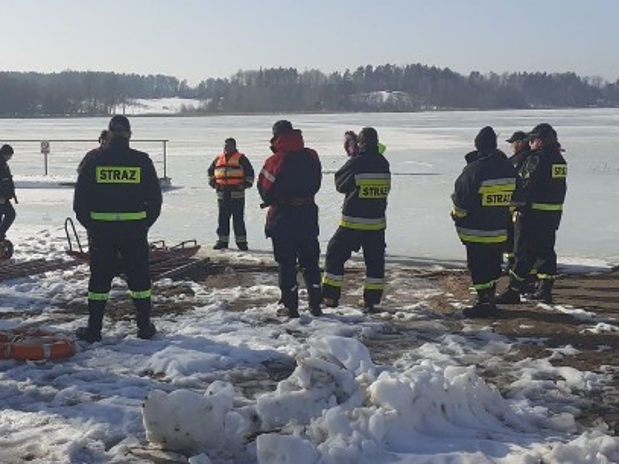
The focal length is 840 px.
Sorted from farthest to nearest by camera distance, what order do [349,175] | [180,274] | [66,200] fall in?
[66,200], [180,274], [349,175]

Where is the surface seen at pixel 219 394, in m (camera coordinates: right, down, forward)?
(-0.51, 0.93, 4.75)

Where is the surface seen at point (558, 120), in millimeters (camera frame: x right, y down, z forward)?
(19183, -8696, 69625)

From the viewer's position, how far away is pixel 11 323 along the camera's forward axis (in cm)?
760

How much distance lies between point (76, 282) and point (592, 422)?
6.14 meters

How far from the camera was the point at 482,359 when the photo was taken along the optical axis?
6786 millimetres

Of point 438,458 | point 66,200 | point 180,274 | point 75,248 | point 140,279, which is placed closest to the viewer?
point 438,458

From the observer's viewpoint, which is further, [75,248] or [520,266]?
[75,248]

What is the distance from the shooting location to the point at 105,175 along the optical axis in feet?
21.5

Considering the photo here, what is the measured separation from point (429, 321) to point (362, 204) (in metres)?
1.27

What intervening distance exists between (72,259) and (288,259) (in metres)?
4.35

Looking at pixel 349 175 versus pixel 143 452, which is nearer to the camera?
pixel 143 452

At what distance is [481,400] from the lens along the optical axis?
5.28 metres

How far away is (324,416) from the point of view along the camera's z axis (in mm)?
4763

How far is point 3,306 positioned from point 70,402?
138 inches

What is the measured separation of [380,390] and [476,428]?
0.60 metres

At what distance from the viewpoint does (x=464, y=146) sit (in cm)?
3699

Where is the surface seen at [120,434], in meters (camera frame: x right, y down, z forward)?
(-1.10, 1.18, 4.77)

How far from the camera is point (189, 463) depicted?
14.5 ft

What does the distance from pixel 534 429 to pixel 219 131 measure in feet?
159

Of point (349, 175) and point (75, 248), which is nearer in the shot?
point (349, 175)

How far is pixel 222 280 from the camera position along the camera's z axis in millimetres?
10000

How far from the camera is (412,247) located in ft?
42.5
